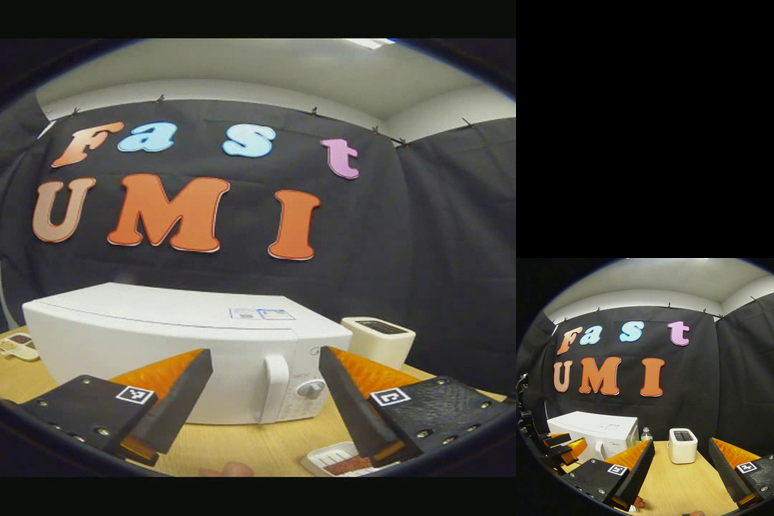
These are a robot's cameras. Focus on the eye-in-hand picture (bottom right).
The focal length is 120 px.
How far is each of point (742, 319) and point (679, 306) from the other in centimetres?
69.4

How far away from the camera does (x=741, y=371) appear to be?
2.057 feet

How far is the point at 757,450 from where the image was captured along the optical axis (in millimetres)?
350

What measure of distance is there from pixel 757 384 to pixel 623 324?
119.8 centimetres

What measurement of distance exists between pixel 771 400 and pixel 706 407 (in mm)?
519

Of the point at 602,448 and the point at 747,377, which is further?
the point at 747,377

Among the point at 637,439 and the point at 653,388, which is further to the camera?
the point at 653,388

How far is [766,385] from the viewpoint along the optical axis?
1.333 feet

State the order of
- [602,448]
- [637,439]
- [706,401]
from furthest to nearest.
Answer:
[706,401], [637,439], [602,448]

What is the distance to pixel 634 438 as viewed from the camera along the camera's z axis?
1.609ft

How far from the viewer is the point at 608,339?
0.891 meters

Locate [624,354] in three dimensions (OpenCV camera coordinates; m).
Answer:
(-0.172, -0.284, 0.874)

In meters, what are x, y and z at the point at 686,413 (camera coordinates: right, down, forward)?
(0.314, 0.232, 0.830)

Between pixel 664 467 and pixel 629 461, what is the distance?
1.599 ft

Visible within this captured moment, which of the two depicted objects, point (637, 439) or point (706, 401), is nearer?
point (637, 439)

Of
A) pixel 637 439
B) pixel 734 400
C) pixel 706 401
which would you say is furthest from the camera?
pixel 706 401

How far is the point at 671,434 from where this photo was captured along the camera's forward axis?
1.820ft

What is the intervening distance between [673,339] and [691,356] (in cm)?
22.6

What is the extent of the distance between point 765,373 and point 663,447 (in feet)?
2.866

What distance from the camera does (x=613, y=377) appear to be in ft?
2.860

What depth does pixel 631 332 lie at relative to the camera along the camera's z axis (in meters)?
0.883

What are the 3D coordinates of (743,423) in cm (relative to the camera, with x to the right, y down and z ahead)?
(66.1, 29.7, 53.9)

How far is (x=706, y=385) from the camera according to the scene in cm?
83.2
